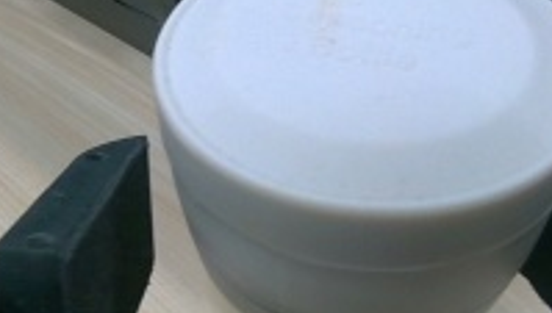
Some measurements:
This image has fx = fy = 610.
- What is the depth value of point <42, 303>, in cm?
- ~6.8 cm
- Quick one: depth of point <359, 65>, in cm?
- ~7.3 cm
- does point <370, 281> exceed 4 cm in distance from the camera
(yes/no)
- yes
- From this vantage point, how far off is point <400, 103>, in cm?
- ~6.9 cm
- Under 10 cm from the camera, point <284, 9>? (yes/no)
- yes
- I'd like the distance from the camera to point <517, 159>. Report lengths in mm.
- ~64 mm
